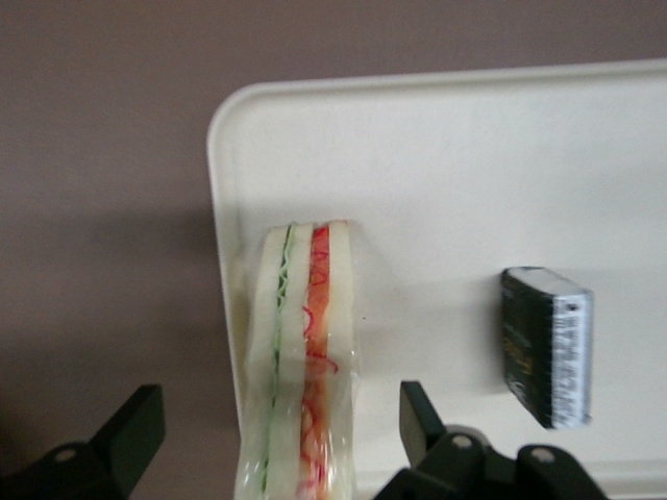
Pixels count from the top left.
1. What's the range from the camera to the sandwich seen at (301, 365) (centimetres)? Just the number.
18.4
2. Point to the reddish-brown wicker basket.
Reddish-brown wicker basket not visible
3. Find the distance between pixel (410, 267) and pixel (159, 328). Measure in centimetres. Just the number.
16.1
4. Pixel (77, 375) and pixel (342, 333): which one is nearer to the camera?
pixel (342, 333)
5. Point to the small black packet, then give the depth in centimetres.
(547, 346), 19.5 centimeters
